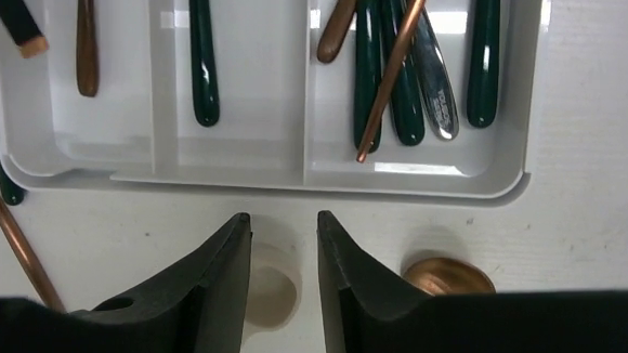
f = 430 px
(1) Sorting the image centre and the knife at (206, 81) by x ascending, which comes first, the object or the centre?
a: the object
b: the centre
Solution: a
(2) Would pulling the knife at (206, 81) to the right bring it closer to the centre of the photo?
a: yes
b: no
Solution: a
